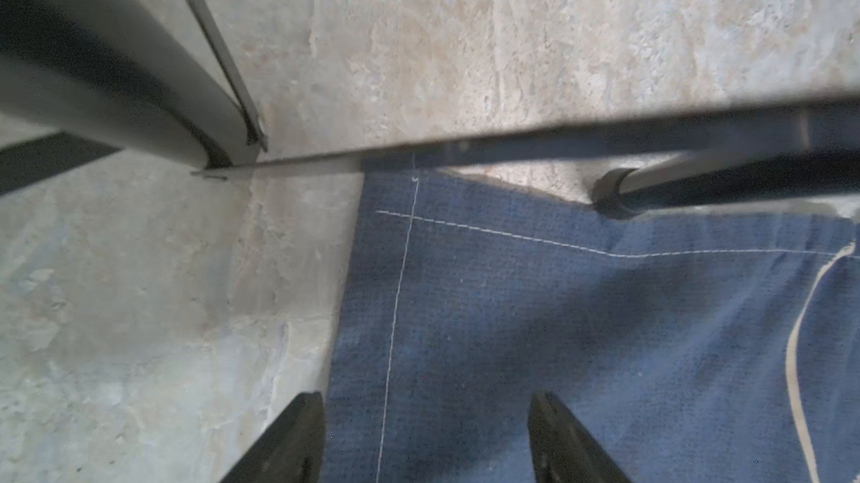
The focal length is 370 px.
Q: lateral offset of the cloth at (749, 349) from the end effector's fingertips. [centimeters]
About 14.5 cm to the right.
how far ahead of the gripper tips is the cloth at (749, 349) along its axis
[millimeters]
Around 56 mm forward.
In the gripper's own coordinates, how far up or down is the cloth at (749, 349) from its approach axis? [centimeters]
Move 4.8 cm down.
